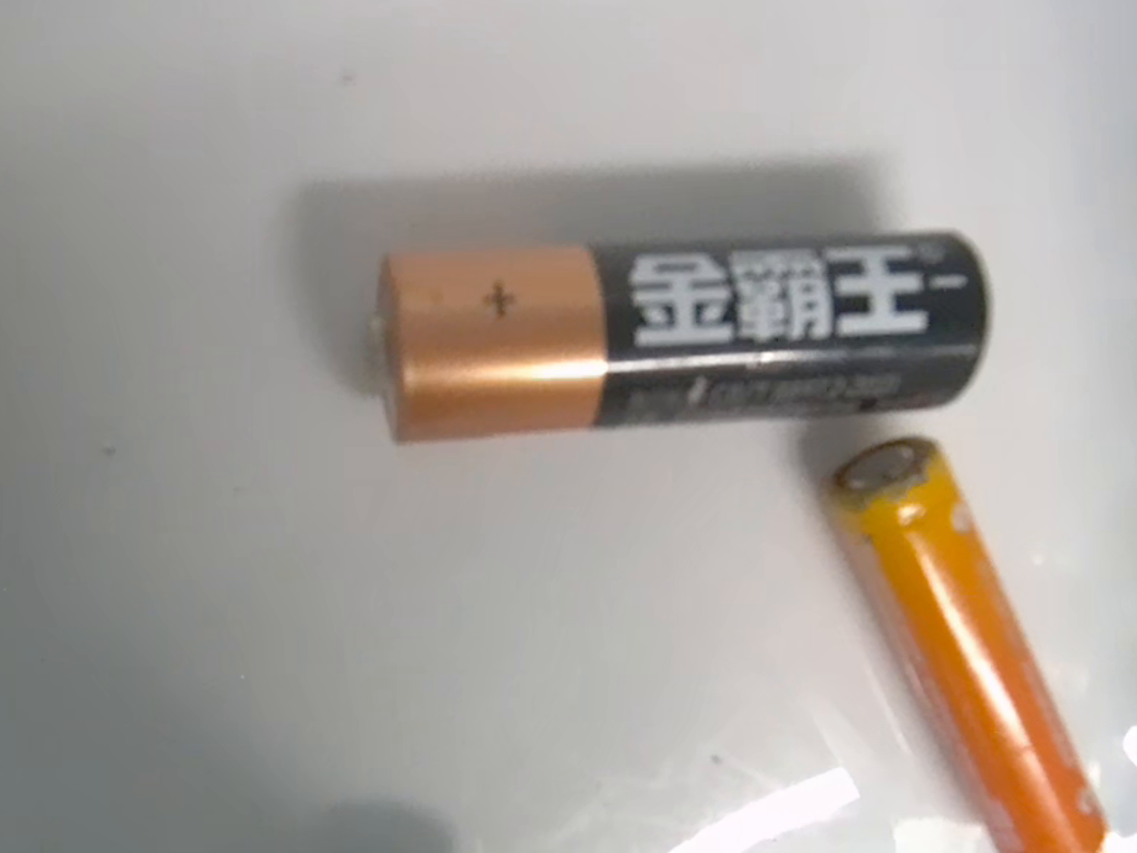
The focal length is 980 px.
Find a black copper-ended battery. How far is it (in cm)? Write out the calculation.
Pixel: (626, 331)
Opposite edges: (378, 347), (986, 323)
Size in pixels = √((986 − 378)² + (347 − 323)²) = 608 px
Physical size ≈ 4.7 cm
Depth = focal length × physical size / size in pixels = 980 × 4.7 / 608 = 7.6 cm
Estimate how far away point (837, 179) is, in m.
0.081
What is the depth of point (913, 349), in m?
0.076
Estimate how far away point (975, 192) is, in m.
0.082
